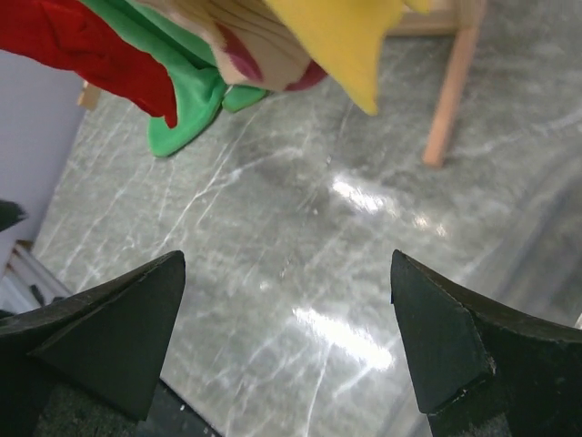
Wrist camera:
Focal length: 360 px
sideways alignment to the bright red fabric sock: left by 14.8 centimeters
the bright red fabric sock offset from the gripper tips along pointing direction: 15.1 centimeters
